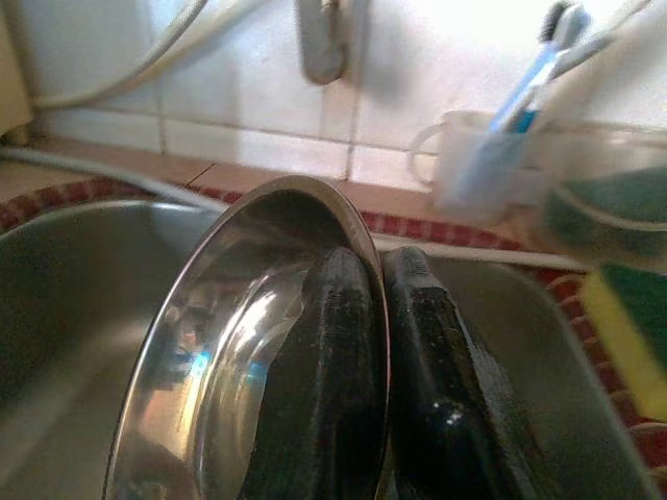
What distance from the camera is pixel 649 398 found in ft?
0.638

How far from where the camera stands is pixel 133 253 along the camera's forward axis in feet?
1.189

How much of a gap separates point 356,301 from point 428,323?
1.3 centimetres

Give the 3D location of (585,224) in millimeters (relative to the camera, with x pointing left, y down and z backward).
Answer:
(-167, -12, -279)

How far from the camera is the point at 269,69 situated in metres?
0.369

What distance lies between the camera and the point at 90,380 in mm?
356

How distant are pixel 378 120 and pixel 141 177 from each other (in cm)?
21.1

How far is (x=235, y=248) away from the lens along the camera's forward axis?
0.191 metres

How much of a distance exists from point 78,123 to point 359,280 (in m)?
0.443

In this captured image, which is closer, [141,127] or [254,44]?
[254,44]

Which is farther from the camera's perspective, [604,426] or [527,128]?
[527,128]

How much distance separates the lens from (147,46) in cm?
37.3

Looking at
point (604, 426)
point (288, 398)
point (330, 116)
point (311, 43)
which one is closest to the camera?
point (288, 398)

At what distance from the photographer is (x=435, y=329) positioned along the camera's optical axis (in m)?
0.066

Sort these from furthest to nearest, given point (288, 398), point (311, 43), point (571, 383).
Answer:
point (311, 43) > point (571, 383) > point (288, 398)

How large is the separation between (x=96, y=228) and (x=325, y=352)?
0.340m

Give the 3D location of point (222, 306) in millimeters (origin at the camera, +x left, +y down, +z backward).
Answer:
(53, 30, -202)

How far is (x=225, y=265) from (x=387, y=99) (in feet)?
0.788

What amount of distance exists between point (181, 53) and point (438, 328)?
15.22 inches

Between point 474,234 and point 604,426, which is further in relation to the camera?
point 474,234

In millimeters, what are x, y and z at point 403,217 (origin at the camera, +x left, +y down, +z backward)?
(-58, -22, -350)

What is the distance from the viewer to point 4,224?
29.6 cm

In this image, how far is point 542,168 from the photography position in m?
0.302
